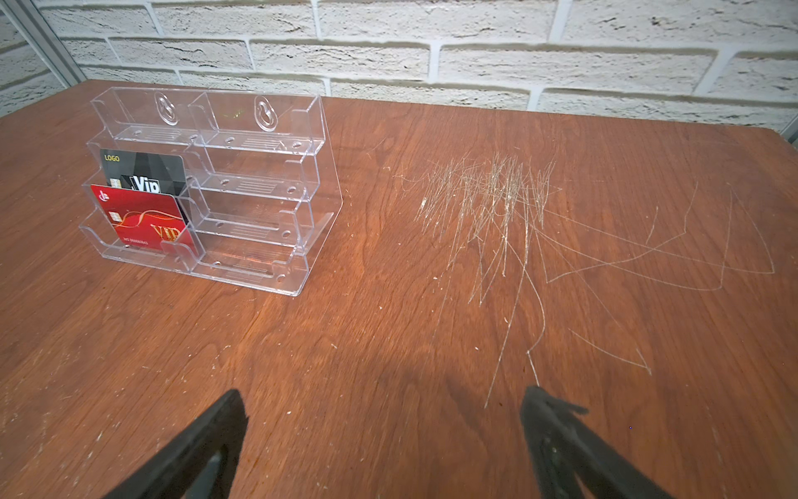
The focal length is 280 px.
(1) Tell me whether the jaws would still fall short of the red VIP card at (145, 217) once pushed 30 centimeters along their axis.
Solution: no
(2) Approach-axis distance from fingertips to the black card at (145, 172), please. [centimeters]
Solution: about 15 centimeters
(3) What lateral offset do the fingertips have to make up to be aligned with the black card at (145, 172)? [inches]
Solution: 7 inches left
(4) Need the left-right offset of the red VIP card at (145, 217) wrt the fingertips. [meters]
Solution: 0.20 meters left
